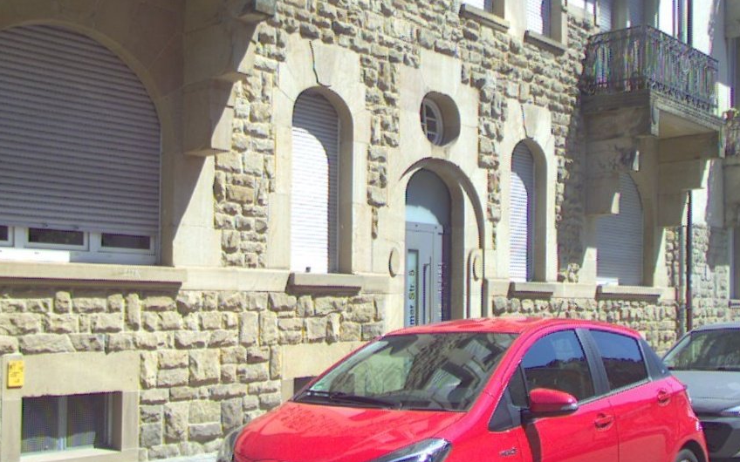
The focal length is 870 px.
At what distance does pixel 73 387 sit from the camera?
7134mm

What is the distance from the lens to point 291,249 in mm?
9316

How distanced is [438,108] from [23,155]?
6259 millimetres

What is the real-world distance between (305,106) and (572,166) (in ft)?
18.2

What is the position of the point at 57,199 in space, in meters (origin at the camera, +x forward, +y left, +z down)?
(7.40, 2.77, -0.28)

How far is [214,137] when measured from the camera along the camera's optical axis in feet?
26.4

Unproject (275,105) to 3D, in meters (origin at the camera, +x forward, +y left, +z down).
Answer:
(9.21, 1.02, -1.28)

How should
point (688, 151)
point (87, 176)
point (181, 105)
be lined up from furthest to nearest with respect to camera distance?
point (688, 151), point (181, 105), point (87, 176)

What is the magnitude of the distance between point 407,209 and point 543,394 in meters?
6.54

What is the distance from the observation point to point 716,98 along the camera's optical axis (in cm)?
1861

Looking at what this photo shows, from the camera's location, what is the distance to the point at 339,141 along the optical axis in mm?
10233

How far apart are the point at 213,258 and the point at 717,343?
6.25 m

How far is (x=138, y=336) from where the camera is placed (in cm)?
763

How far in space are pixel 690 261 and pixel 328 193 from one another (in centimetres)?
969

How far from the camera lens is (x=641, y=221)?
16.5m

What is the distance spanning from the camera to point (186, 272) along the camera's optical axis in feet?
26.4

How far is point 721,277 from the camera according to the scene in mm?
18602

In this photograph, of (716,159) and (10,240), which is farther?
(716,159)

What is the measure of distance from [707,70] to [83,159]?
1185 centimetres

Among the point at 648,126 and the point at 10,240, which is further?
the point at 648,126

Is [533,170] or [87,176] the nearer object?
[87,176]

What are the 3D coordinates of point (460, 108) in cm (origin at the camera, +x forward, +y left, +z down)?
(1191, -113, -155)

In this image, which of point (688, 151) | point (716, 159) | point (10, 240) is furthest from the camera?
point (716, 159)
